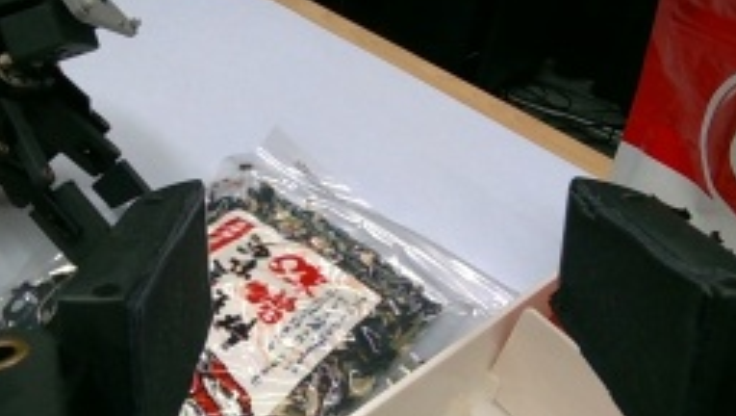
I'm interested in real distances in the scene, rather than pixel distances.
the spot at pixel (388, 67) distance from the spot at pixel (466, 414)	366mm
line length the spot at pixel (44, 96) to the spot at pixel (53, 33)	48mm
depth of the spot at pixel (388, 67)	576mm
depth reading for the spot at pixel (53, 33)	275mm
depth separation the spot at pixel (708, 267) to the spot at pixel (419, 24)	1682mm
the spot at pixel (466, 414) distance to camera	285mm
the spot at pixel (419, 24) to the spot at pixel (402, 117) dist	1330mm
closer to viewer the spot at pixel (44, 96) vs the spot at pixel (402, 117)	The spot at pixel (44, 96)
